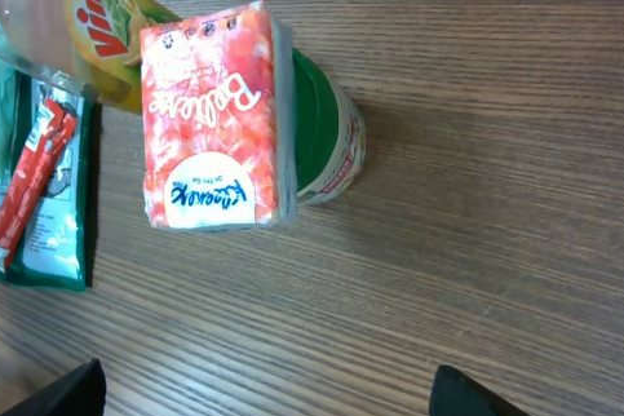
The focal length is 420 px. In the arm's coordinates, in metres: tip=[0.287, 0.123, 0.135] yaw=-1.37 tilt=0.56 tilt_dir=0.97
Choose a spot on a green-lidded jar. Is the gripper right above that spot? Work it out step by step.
Green-lidded jar: at (330, 141)
Where the gripper would land: (376, 288)
Gap right in the picture ≈ -0.007 m
Gap up in the picture ≈ 0.069 m
Picture right, in the arm's axes = (cos(yaw), sin(yaw)) = (cos(-1.37), sin(-1.37)) = (0.199, -0.980)
Picture up, in the arm's axes = (-sin(yaw), cos(yaw)) = (0.980, 0.199)
Move = gap right * picture right + gap up * picture up = -0.007 * (0.199, -0.980) + 0.069 * (0.980, 0.199) = (0.066, 0.021) m
Goal = tip + move = (0.287, 0.123) + (0.066, 0.021) = (0.353, 0.144) m
Distance to move = sqrt(0.066^2 + 0.021^2) = 0.069 m
Lined up (within 0.02 m)? 0.069 >= 0.02, so no
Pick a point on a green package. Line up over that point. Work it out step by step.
Green package: at (48, 265)
Where the gripper would land: (376, 288)
Gap right in the picture ≈ -0.253 m
Gap up in the picture ≈ -0.001 m
Picture right, in the arm's axes = (cos(yaw), sin(yaw)) = (cos(-1.37), sin(-1.37)) = (0.199, -0.980)
Picture up, in the arm's axes = (-sin(yaw), cos(yaw)) = (0.980, 0.199)
Move = gap right * picture right + gap up * picture up = -0.253 * (0.199, -0.980) + (-0.001) * (0.980, 0.199) = (-0.051, 0.248) m
Goal = tip + move = (0.287, 0.123) + (-0.051, 0.248) = (0.236, 0.371) m
Distance to move = sqrt((-0.051)^2 + 0.248^2) = 0.253 m
Lined up already (within 0.02 m)? 0.253 >= 0.02, so no
